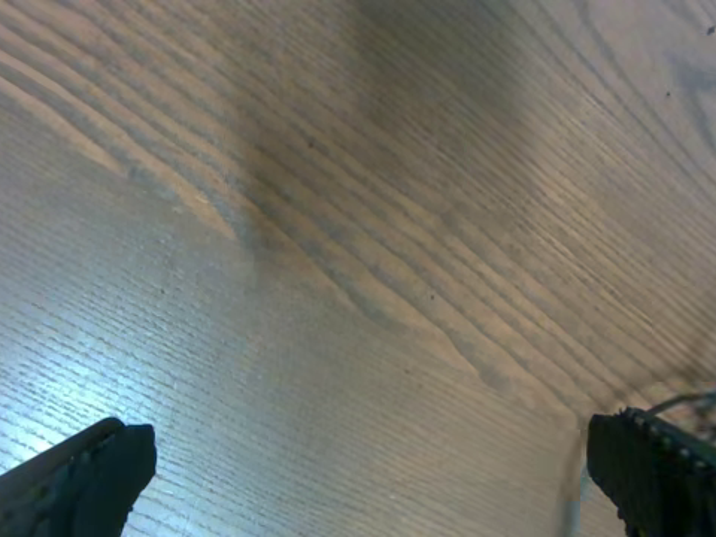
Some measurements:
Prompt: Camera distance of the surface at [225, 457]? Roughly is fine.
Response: It's roughly 0.25m from the lens.

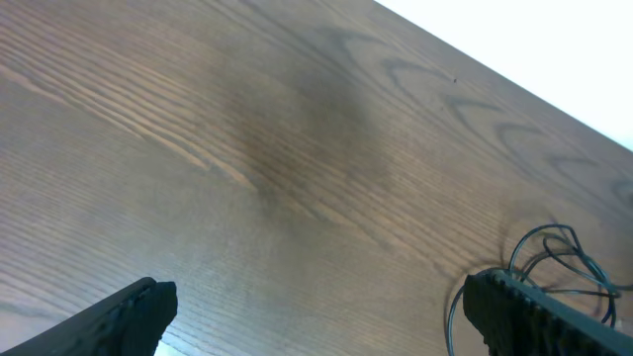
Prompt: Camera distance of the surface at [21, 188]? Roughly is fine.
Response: It's roughly 0.31m from the lens.

